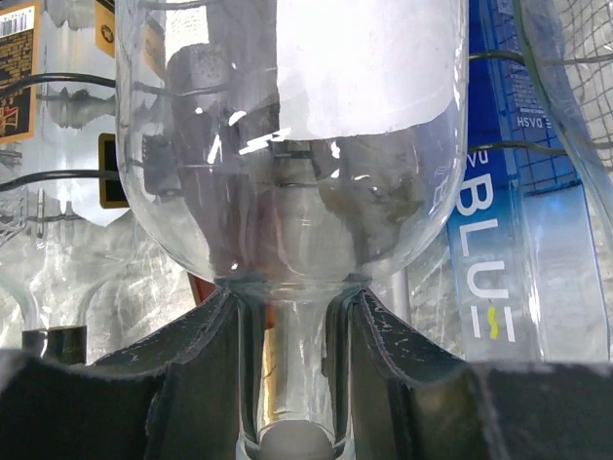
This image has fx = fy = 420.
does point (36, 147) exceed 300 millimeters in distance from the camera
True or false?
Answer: false
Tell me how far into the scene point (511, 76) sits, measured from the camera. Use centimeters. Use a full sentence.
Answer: The distance from the camera to point (511, 76) is 21.5 centimeters.
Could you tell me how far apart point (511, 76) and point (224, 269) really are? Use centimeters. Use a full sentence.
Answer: Taking depth into account, point (511, 76) and point (224, 269) are 19.0 centimeters apart.
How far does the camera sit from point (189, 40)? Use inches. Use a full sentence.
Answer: The camera is separated from point (189, 40) by 3.7 inches.
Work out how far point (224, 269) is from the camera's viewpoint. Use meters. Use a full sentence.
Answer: Looking through the camera, point (224, 269) is about 0.106 meters away.
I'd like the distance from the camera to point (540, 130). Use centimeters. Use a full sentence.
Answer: The range from the camera to point (540, 130) is 21.3 centimeters.
